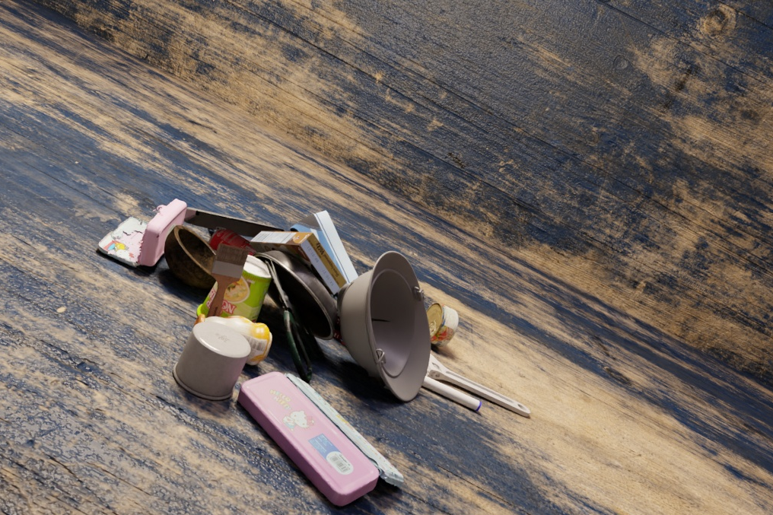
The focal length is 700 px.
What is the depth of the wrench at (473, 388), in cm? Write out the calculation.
Opposite edges: (429, 361), (530, 416)
Physical size across the view ≈ 22.0 cm
Size in the image = √((530 − 429)² + (416 − 361)²) = 115 px
Distance from the camera = focal length × physical size / size in the image = 700 × 22.0 / 115 = 133.9 cm
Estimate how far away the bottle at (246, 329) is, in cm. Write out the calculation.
Opposite edges: (199, 314), (261, 362)
Physical size across the view ≈ 11.1 cm
Size in the image = √((261 − 199)² + (362 − 314)²) = 78 px
Distance from the camera = focal length × physical size / size in the image = 700 × 11.1 / 78 = 99.6 cm
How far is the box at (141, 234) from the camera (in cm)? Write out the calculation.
Opposite edges: (175, 199), (131, 266)
Physical size across the view ≈ 13.8 cm
Size in the image = √((175 − 131)² + (266 − 199)²) = 80 px
Distance from the camera = focal length × physical size / size in the image = 700 × 13.8 / 80 = 120.8 cm
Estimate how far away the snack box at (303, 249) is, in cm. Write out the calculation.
Opposite edges: (260, 231), (346, 284)
Physical size across the view ≈ 16.9 cm
Size in the image = √((346 − 260)² + (284 − 231)²) = 101 px
Distance from the camera = focal length × physical size / size in the image = 700 × 16.9 / 101 = 117.1 cm
